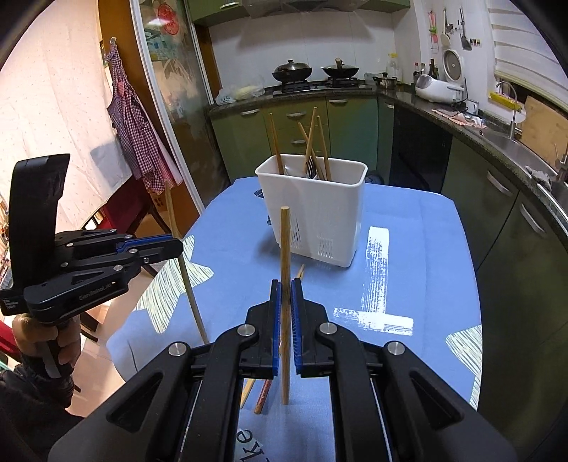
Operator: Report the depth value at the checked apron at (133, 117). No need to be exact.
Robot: It's 0.84 m away.
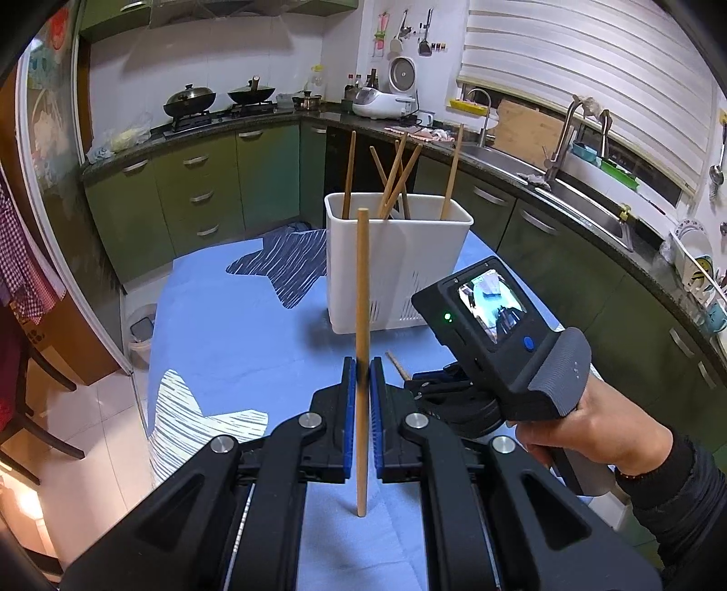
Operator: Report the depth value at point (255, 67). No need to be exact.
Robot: It's 1.35 m away.
